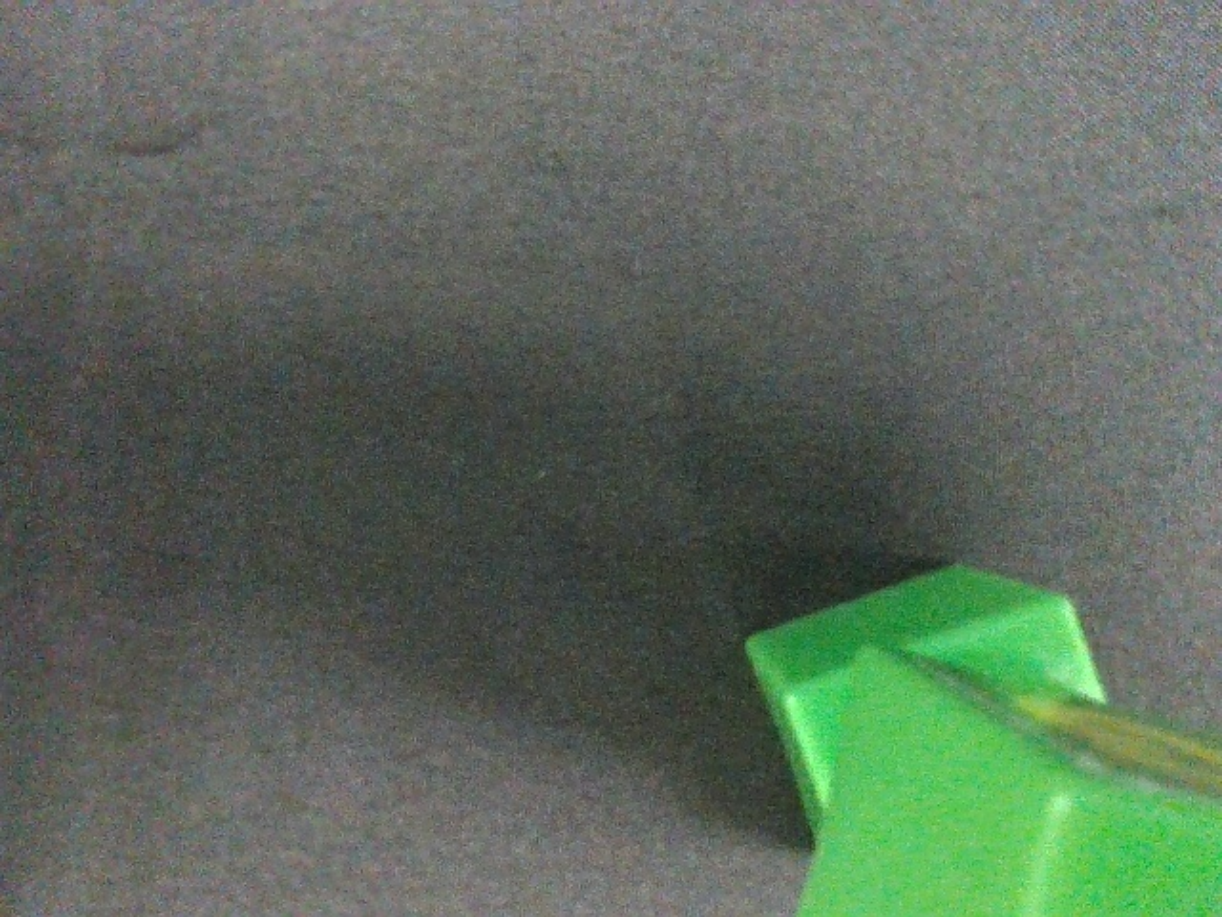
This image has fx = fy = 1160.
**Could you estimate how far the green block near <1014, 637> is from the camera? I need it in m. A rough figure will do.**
0.12

